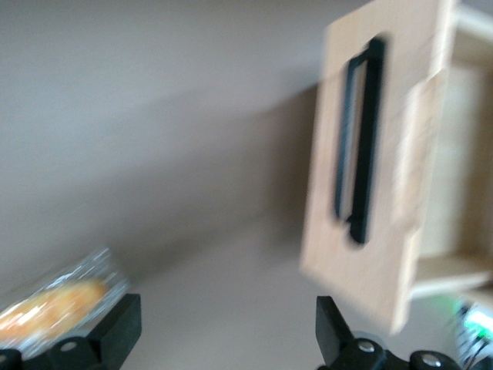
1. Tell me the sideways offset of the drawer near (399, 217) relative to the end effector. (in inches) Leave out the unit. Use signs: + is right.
5.6
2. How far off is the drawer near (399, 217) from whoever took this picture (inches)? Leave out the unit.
10.1
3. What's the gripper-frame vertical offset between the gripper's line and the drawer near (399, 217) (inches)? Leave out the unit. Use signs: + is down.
-0.5
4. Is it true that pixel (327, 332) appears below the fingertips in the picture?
yes
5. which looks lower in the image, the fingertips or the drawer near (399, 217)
the fingertips
